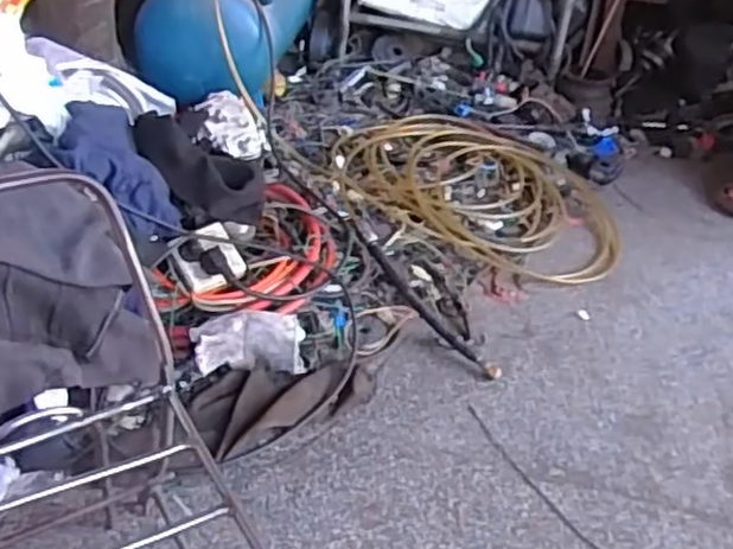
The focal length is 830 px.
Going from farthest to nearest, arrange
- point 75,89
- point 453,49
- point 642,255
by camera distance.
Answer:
point 453,49 → point 642,255 → point 75,89

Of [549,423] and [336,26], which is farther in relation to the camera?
[336,26]

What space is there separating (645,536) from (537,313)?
1.306 feet

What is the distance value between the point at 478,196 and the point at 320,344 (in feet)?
1.60

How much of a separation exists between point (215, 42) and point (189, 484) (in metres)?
0.83

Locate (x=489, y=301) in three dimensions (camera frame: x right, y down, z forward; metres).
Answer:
(0.189, 0.041, 1.308)

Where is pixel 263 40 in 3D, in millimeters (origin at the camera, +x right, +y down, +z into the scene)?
(-190, -433, 1501)

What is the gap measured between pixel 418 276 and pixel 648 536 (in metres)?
0.49

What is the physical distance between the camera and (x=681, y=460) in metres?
1.09

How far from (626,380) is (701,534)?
10.08 inches

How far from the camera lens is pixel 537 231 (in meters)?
1.47

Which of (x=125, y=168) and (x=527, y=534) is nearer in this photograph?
(x=527, y=534)

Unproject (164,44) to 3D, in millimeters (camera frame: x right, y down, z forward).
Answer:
(-371, -423, 1476)

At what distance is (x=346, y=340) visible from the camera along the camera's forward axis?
1177 millimetres

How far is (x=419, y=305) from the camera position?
4.145ft

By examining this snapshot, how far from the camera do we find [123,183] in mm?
1064

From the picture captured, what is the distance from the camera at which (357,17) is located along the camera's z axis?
71.62 inches

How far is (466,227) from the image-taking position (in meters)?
1.41

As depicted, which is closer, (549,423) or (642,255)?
(549,423)

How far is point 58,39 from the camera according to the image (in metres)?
1.38

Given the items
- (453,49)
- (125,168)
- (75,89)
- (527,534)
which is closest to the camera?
(527,534)

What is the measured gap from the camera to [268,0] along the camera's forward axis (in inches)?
58.08

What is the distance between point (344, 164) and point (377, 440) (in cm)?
59.2
